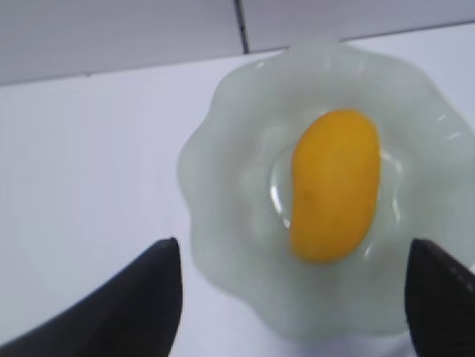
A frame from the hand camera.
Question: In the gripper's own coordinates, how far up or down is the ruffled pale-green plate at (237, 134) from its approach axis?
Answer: 29 mm down.

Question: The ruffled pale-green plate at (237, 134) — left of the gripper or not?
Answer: Yes.

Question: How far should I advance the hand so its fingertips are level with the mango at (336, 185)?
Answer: 177 mm.

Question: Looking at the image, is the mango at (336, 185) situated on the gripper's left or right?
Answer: Right.

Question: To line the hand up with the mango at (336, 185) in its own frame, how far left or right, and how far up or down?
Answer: 34 mm right / 55 mm down.

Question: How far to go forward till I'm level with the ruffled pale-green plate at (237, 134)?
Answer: 212 mm.

